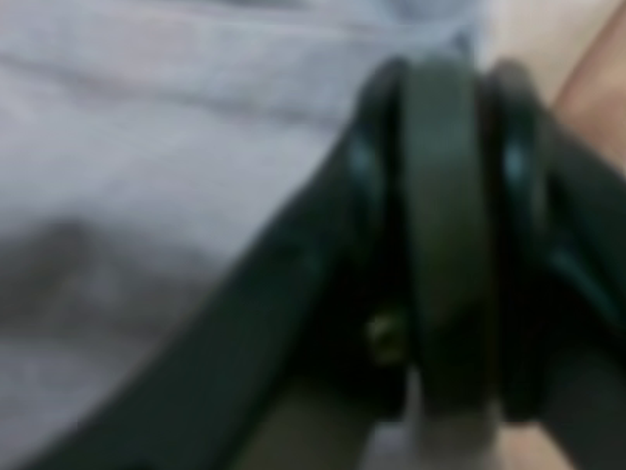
the surface at [321, 62] camera depth: 6 inches
estimated depth of the surface at [253, 348]: 3 inches
camera-to-surface at [177, 112] distance: 6 inches
viewer distance to the surface at [31, 238]: 6 inches
estimated depth of the surface at [90, 242]: 6 inches
spatial distance the surface at [253, 348] to the surface at [90, 242]: 3 inches
camera range to the surface at [614, 67]: 6 inches
